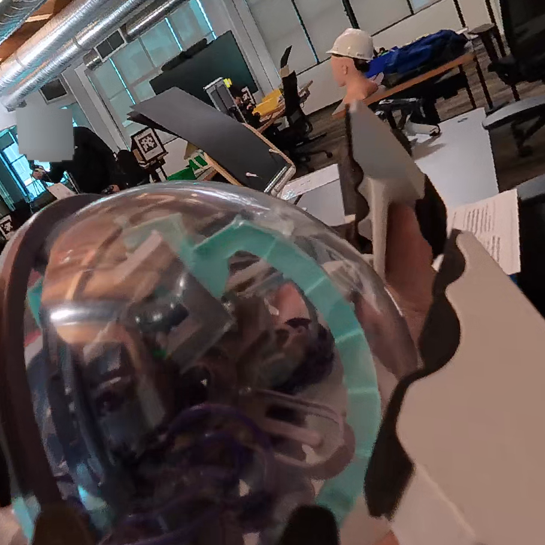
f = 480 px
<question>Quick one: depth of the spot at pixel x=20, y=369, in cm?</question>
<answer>10.5 cm</answer>
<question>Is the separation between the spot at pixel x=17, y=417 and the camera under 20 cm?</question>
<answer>yep</answer>
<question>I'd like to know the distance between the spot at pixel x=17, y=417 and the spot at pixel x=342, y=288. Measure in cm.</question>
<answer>9.3 cm</answer>
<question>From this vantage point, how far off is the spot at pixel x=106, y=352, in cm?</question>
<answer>11.8 cm</answer>
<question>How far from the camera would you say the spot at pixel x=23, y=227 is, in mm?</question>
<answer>133 mm</answer>
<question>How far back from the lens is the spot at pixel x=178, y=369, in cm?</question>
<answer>12.4 cm</answer>
